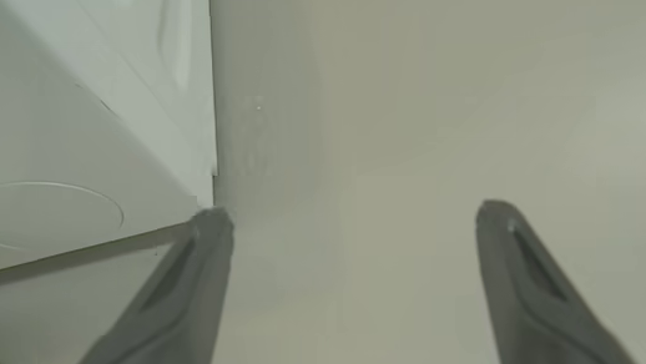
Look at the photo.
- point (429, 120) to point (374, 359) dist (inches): 7.7
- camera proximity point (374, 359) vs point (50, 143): point (50, 143)
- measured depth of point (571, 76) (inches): 19.3
